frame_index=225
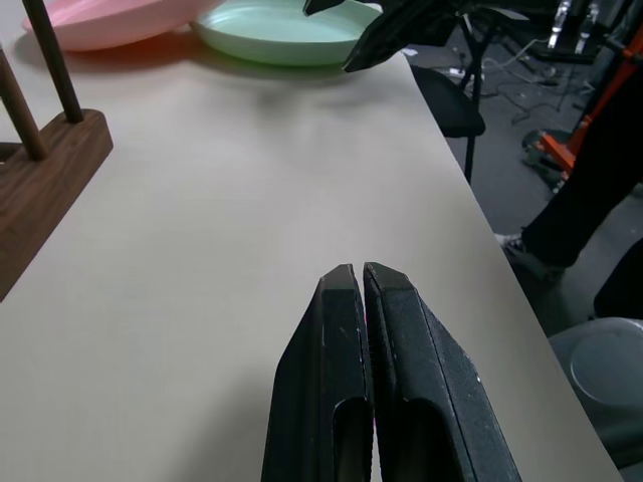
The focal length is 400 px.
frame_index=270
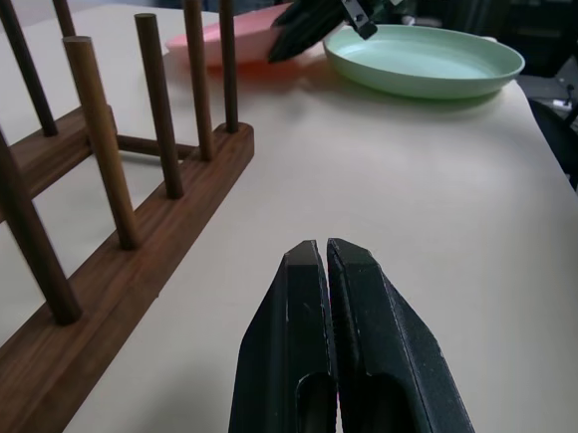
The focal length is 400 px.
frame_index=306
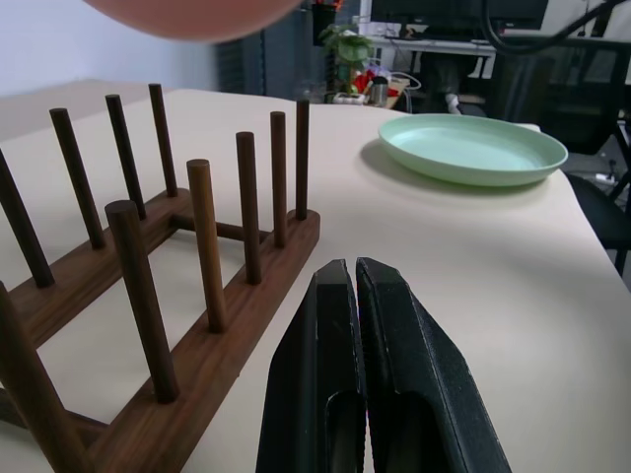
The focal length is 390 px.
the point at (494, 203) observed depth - 334 millimeters
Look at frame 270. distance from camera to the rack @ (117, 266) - 151 millimeters
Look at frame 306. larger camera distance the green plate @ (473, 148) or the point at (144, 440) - the green plate @ (473, 148)
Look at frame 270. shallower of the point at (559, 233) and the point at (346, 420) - the point at (346, 420)
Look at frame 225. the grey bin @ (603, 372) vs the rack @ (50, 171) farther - the grey bin
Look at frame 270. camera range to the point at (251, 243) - 194 millimeters
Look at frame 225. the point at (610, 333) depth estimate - 301 millimeters
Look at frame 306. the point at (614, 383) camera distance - 177 millimeters
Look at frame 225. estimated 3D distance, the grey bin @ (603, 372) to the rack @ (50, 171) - 371 millimeters
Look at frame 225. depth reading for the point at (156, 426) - 114 millimeters
